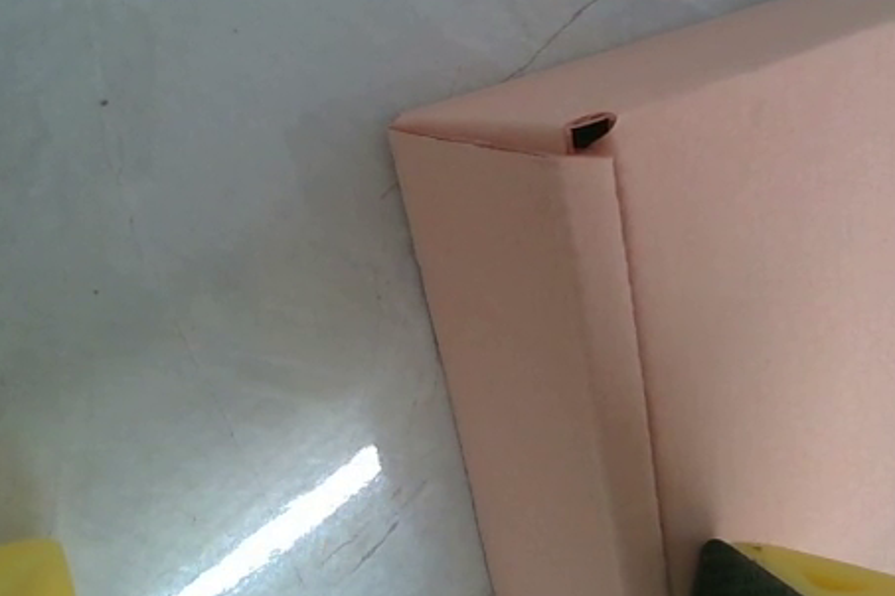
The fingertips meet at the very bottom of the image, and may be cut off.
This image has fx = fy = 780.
Q: in the end effector's frame, how should the end effector translate to align with the box at column 826, row 348, in millimeters?
52 right / 26 up
The box at column 826, row 348 is how far from the camera, in millimeters?
91
